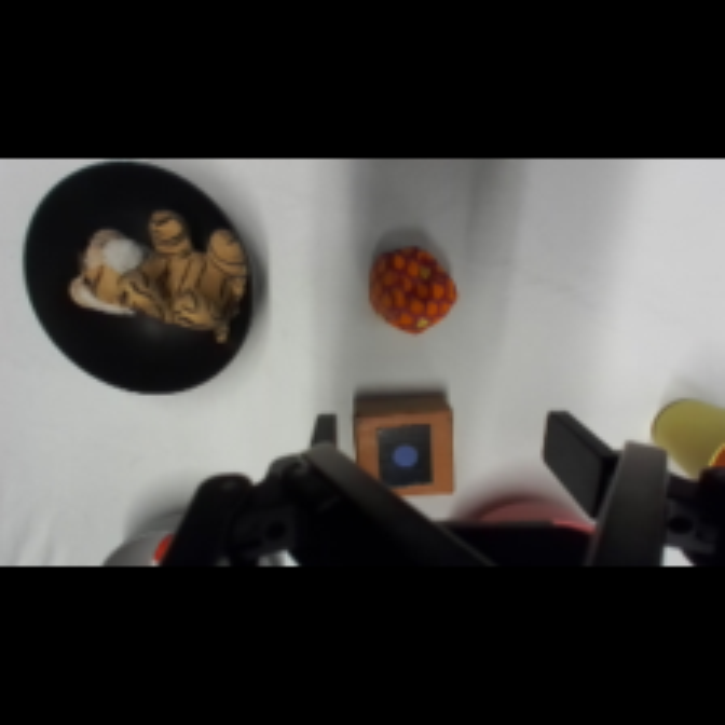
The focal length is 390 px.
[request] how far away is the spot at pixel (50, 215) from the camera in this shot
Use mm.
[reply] Estimated at 294mm.
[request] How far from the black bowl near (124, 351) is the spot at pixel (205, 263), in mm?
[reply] Somewhere around 109mm.
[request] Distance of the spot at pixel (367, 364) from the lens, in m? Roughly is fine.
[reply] Close to 0.38m.
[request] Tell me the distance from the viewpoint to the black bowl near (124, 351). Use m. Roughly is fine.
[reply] It's 0.35m away.
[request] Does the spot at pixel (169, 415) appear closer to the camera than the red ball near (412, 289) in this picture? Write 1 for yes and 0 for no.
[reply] 0
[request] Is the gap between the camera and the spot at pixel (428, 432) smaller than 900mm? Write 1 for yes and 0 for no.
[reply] 1
